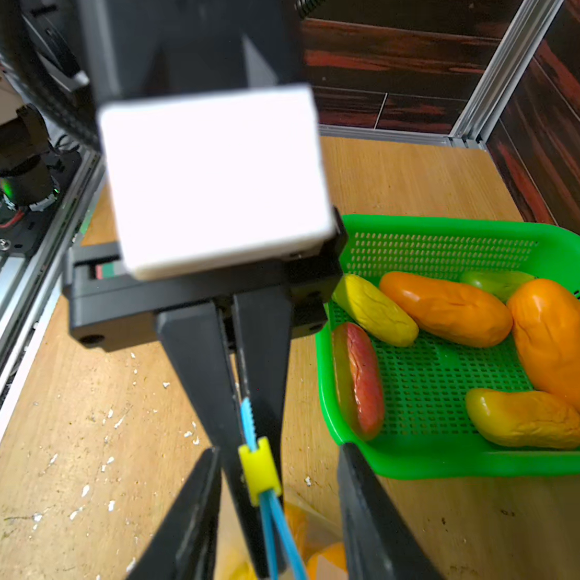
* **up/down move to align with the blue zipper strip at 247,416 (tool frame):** Up by 0.3 cm.
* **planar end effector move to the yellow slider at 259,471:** Left by 0.4 cm, down by 0.3 cm.
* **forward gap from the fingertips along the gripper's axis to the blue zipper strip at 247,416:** 1.2 cm.
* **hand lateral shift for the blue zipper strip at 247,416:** Left by 0.7 cm.
